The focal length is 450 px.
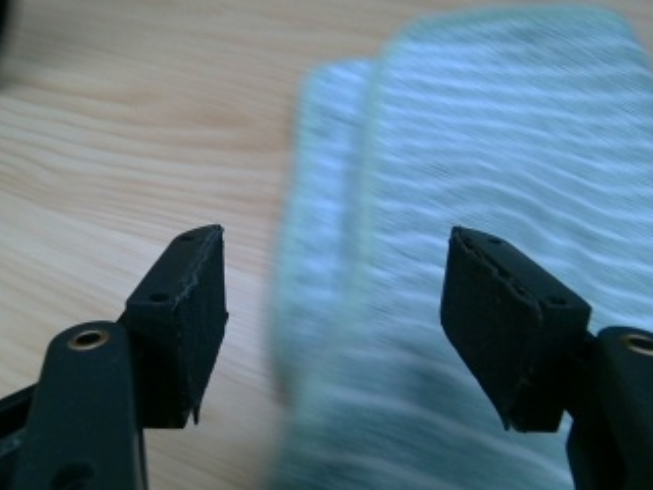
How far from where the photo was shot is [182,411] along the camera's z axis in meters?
0.077

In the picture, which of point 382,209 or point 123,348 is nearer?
point 123,348

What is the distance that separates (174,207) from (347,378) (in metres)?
0.097

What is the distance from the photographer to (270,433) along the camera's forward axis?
4.88 inches

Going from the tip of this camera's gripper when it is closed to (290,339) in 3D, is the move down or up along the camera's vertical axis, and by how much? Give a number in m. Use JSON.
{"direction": "down", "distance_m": 0.024}

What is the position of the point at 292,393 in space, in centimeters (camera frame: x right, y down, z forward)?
(-1.0, 4.4, 13.2)

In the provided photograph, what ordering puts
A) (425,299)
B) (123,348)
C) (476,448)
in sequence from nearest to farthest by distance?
(123,348) → (476,448) → (425,299)

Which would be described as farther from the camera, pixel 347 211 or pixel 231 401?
pixel 347 211

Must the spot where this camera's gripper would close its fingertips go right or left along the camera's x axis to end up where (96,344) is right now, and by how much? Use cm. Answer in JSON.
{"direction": "left", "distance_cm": 3.7}

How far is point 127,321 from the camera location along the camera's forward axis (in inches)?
2.82

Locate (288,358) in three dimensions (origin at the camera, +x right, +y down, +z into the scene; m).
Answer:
(-0.012, 0.035, 0.137)

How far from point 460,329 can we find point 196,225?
0.115 m

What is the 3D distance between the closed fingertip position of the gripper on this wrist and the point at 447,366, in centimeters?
4.2

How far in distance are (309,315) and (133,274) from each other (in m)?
0.064

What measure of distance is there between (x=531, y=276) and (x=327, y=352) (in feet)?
0.244

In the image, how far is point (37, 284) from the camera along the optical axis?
0.148m

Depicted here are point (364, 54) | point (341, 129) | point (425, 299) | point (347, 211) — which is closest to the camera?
point (425, 299)

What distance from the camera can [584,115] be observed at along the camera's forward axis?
19.8 cm

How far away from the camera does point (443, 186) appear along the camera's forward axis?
16.7 centimetres

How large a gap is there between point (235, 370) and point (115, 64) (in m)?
0.193

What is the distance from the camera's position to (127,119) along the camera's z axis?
0.679 ft

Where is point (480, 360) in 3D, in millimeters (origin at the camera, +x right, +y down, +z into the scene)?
(27, 20, 80)

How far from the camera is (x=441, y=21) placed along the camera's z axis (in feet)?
0.763

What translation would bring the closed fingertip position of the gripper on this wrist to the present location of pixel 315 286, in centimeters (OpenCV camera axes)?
(-0.5, 0.8, 4.1)

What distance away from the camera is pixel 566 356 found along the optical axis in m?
0.067

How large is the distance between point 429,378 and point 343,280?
42 millimetres
